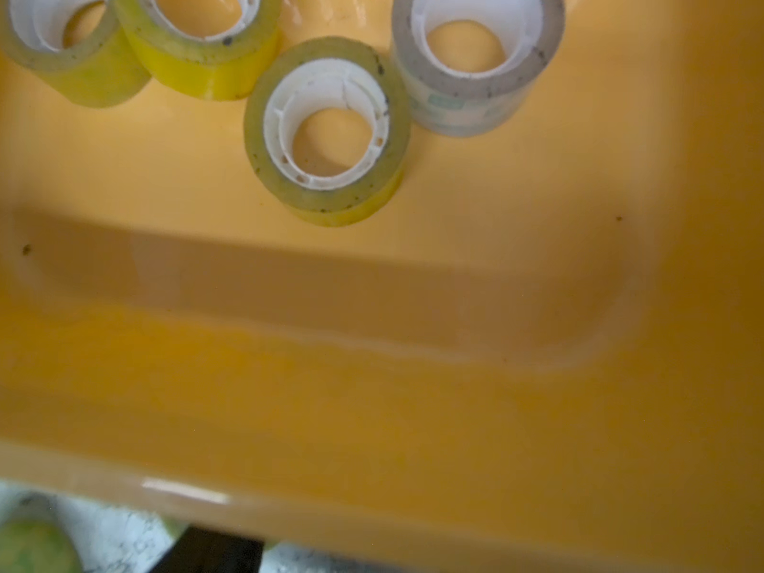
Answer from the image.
State the gripper-frame displacement from the fingertips to the shallow yellow-orange plastic storage tub at 511,376.
right by 0.047 m, up by 0.020 m, forward by 0.013 m

Is the tape roll at 460,104 sitting left or right of the fingertips?
right

how far away is the tape roll at 460,104 from the camera in this shot
0.092 m

Need the vertical delta between the gripper's pointing axis and the tape roll at 460,104 in end-effector coordinates.
up by 0.089 m

